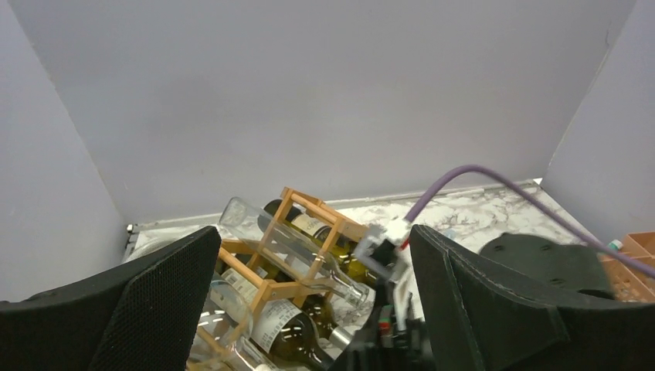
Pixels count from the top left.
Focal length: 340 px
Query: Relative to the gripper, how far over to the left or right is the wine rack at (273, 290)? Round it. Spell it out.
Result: Left: six centimetres
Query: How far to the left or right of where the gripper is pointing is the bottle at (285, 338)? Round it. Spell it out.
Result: Left: five centimetres
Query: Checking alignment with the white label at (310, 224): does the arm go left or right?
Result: Left
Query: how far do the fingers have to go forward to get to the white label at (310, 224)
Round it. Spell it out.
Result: Twenty-four centimetres
